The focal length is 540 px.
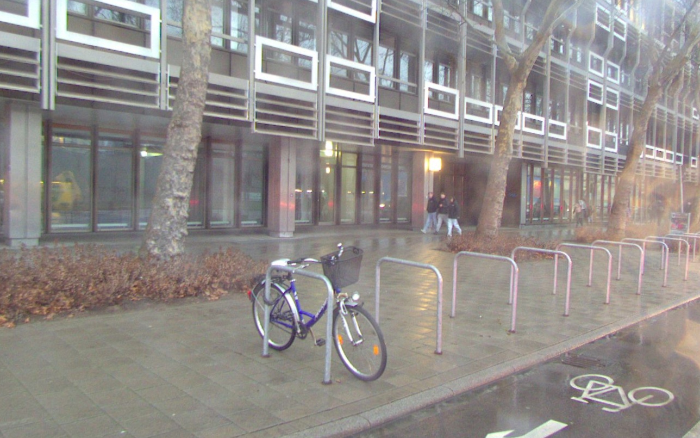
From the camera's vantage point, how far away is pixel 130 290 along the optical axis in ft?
22.8

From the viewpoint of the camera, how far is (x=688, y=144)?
4848 centimetres

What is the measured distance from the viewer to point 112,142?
19398 mm

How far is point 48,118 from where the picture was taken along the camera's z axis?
46.9ft

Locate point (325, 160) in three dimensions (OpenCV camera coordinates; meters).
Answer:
(-1.12, -2.57, 24.69)

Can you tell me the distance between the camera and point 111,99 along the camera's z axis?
11.4 metres

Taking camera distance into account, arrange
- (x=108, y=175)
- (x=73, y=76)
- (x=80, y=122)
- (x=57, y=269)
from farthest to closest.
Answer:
(x=108, y=175) > (x=80, y=122) > (x=73, y=76) > (x=57, y=269)

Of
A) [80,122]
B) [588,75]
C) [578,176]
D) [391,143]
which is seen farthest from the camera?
[578,176]

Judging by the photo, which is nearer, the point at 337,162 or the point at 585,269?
the point at 585,269

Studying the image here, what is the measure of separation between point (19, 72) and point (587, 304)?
1083cm

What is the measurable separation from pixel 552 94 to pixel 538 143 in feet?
8.47

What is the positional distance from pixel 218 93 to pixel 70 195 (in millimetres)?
20913

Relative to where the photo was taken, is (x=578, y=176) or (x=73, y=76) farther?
(x=578, y=176)

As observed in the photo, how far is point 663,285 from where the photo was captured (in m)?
10.4

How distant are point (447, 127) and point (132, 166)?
1204 cm

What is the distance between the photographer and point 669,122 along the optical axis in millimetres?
40828

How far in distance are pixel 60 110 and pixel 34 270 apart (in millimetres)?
7058

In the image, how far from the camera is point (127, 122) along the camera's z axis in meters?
15.1

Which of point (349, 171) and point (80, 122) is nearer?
point (80, 122)

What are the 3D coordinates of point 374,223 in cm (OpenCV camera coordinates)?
(106, 18, 2382)

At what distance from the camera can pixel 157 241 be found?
8.23m

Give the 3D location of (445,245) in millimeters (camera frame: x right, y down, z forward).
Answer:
(2791, 742, 16074)

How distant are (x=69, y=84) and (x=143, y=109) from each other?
5.96ft
